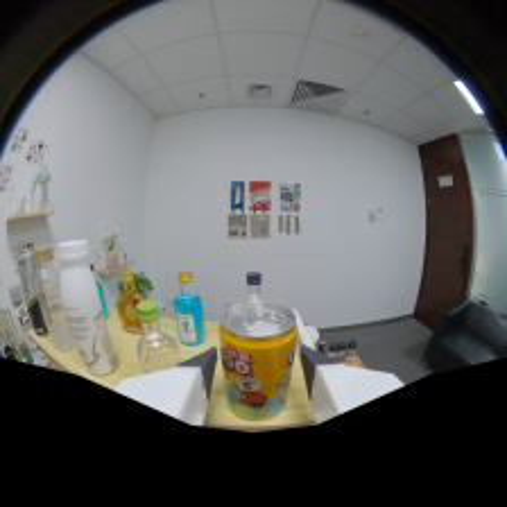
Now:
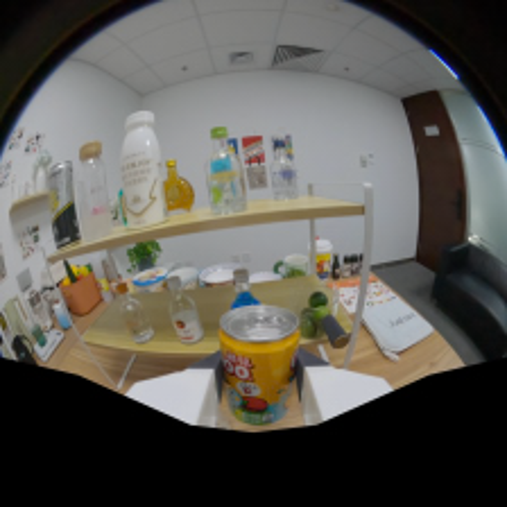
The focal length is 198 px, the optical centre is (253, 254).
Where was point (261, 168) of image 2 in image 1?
[265, 217]
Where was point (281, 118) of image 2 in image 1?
[293, 165]
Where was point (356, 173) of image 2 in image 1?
[363, 228]
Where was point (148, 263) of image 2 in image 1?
hidden
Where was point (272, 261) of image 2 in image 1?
hidden
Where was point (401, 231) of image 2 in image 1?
[402, 289]
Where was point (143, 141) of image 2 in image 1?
[75, 294]
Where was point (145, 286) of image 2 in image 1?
hidden
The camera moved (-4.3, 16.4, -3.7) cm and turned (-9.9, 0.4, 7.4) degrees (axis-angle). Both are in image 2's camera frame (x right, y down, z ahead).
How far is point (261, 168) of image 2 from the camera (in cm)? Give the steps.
Match in image 1: (265, 217)
Lens distortion: too large to triangulate
Depth by eye ~ 185.2 cm
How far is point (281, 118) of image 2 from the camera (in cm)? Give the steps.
Match in image 1: (293, 165)
Lens distortion: too large to triangulate
Depth by eye ~ 168.5 cm
